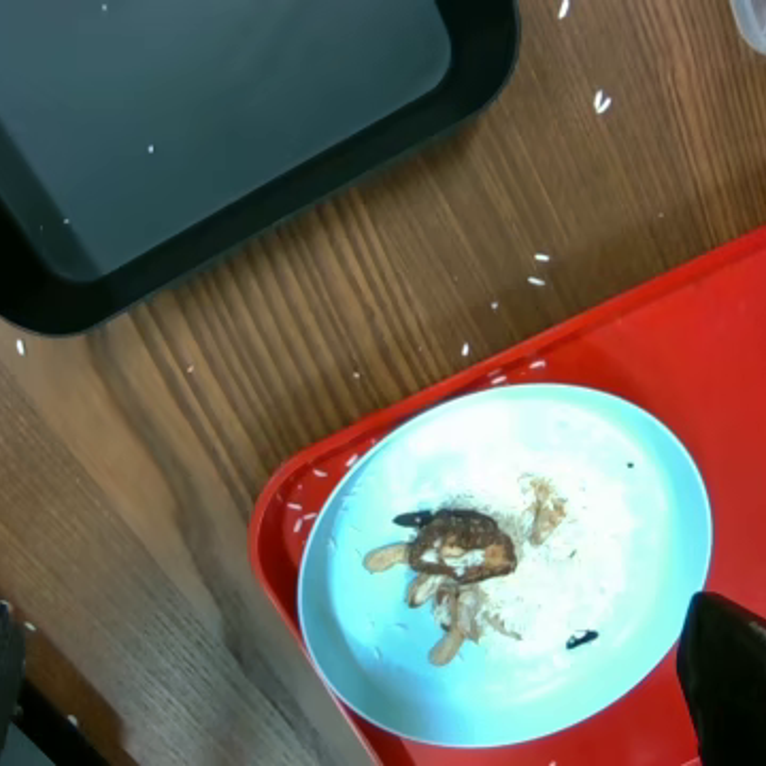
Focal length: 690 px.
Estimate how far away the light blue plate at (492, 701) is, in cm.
30.9
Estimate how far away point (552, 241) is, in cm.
27.4
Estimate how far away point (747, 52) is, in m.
0.259
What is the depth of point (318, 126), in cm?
24.7
